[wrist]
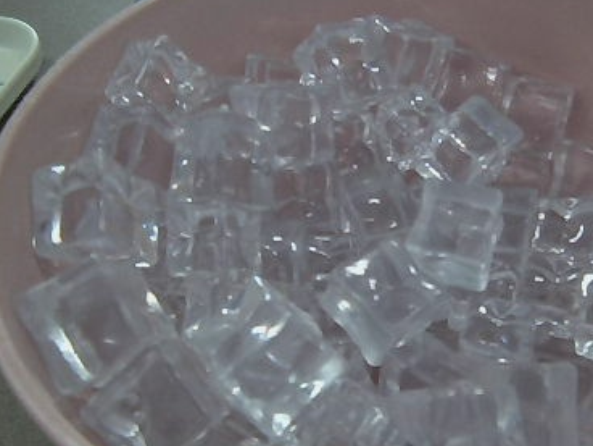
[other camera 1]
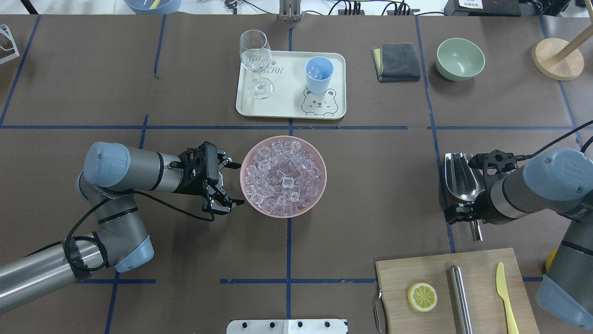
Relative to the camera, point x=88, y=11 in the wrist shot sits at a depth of 41.7 cm.
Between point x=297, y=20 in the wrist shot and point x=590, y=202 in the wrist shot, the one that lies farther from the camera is point x=297, y=20 in the wrist shot.
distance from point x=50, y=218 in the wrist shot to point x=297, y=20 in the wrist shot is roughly 10.8 cm
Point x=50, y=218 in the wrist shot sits 17.3 cm from the camera.
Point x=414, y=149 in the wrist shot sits 21.6 cm from the camera.
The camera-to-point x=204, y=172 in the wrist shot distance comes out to 20.7 cm.
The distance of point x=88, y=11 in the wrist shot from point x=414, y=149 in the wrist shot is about 26.2 cm.
